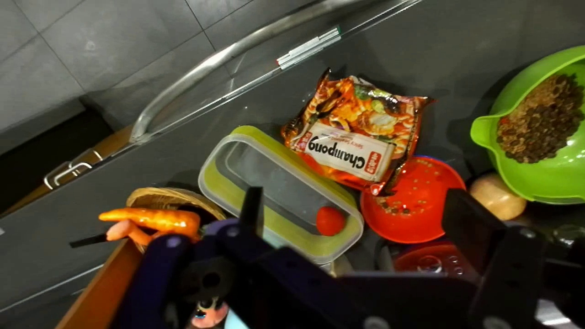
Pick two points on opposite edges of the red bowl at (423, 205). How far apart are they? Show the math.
Actual size ≈ 13.6 cm
Opposite edges: (374, 231), (459, 175)
Size in the image = √((459 - 374)² + (231 - 175)²) = 102 px
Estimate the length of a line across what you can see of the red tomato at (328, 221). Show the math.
Actual size ≈ 4.4 cm
Opposite edges: (316, 217), (344, 226)
Size in the image = √((344 - 316)² + (226 - 217)²) = 29 px
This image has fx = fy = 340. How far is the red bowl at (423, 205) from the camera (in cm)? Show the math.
Distance = focal length × actual size / size in the image = 340 × 13.6 / 102 = 45.3 cm
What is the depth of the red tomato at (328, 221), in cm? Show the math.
Distance = focal length × actual size / size in the image = 340 × 4.4 / 29 = 51.6 cm
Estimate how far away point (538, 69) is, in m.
0.355
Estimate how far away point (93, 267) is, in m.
0.663
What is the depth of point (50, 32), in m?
1.306
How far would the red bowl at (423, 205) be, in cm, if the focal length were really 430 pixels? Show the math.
Distance = focal length × actual size / size in the image = 430 × 13.6 / 102 = 57.3 cm
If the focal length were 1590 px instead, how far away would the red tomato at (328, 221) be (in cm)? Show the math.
Distance = focal length × actual size / size in the image = 1590 × 4.4 / 29 = 241.2 cm
